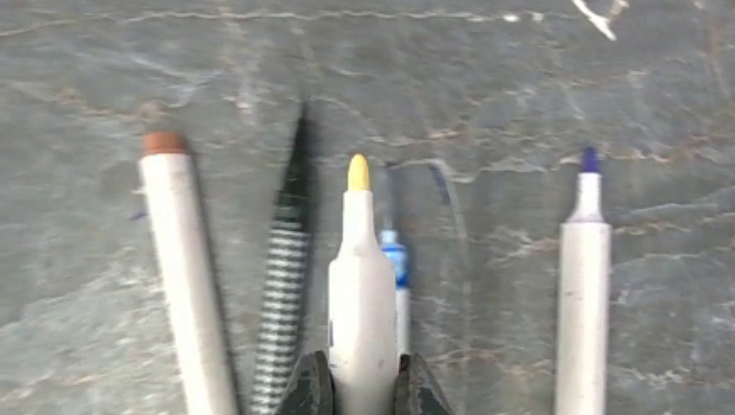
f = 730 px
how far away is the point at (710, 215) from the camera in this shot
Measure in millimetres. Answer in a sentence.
Relative to the camera, the point at (710, 215) sits at a depth of 198 mm.
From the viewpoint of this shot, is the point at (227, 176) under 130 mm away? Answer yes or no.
No.
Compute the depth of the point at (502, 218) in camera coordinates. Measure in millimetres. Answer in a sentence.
The point at (502, 218) sits 203 mm from the camera.
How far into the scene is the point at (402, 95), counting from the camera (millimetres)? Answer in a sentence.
From the lens, the point at (402, 95) is about 207 mm away.
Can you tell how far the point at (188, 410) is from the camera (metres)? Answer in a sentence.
Measured from the camera, the point at (188, 410) is 0.205 m away.
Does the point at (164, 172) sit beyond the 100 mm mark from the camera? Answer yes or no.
Yes.
